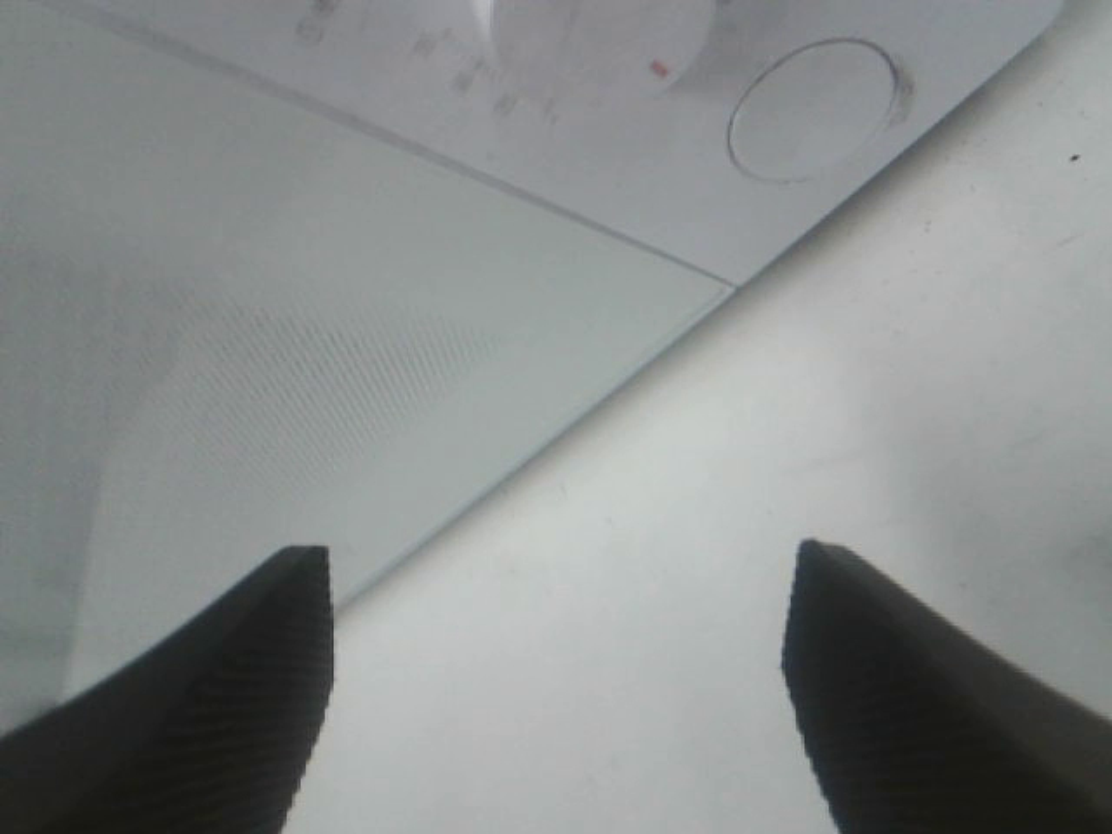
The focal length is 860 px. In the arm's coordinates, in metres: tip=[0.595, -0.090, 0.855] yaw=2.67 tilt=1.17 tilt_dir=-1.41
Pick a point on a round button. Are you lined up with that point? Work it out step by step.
Round button: pixel (820, 108)
Where the gripper would land if lowered straight down: (951, 674)
Gap right in the image ≈ 0.027 m (as if seen from straight overhead; perspective puts the point's pixel left of the landing spot)
Gap up in the image ≈ 0.098 m
Image right, in the arm's axes = (cos(yaw), sin(yaw)) = (cos(2.67), sin(2.67)) = (-0.891, 0.454)
Image up, in the arm's axes = (-sin(yaw), cos(yaw)) = (-0.454, -0.891)
Move = gap right × image right + gap up × image up = 0.027 × (-0.891, 0.454) + 0.098 × (-0.454, -0.891) = (-0.069, -0.075) m
New position = tip + move = (0.595, -0.090) + (-0.069, -0.075) = (0.526, -0.165) m
Distance to move = √((-0.069)² + (-0.075)²) = 0.102 m
Lined up (within 0.02 m)? 0.102 ≥ 0.02, so no
